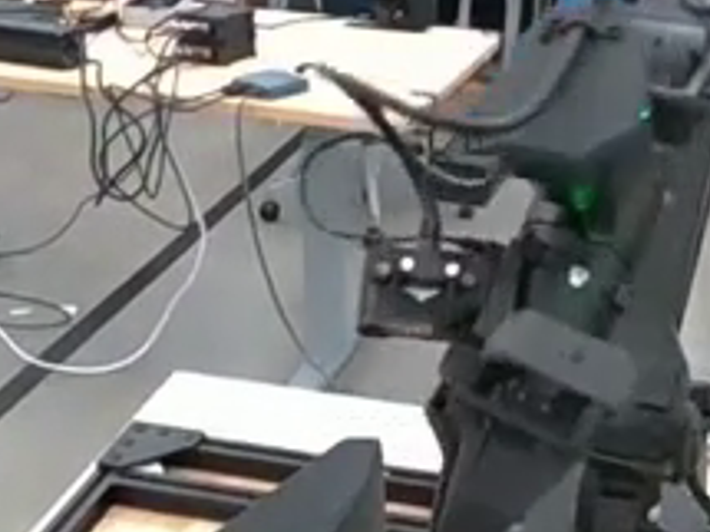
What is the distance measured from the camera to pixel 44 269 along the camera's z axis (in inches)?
130.47

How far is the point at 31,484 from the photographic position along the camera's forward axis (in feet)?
7.689

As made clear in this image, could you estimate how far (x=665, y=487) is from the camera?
2.406ft

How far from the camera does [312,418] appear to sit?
0.905 metres

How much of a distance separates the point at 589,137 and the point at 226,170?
3.624m

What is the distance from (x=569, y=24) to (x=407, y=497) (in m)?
0.447

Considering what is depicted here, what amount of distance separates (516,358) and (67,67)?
1983 mm

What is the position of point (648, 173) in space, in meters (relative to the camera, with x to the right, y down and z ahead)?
(0.122, -0.038, 0.432)

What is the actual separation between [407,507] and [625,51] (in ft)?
1.495

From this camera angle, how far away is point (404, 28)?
263.4cm

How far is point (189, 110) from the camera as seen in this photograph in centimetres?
207.3

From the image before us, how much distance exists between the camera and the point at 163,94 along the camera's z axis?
2.090 metres

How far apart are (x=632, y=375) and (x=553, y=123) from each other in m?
0.103

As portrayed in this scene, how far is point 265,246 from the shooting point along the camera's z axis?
3.456 metres

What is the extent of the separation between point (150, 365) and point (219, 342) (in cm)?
21.6

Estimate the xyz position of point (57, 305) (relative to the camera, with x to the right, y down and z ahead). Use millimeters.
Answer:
(-827, 115, 3114)

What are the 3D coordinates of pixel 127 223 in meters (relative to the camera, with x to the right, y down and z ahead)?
(-0.742, -0.139, 3.651)

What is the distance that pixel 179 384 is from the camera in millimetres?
952
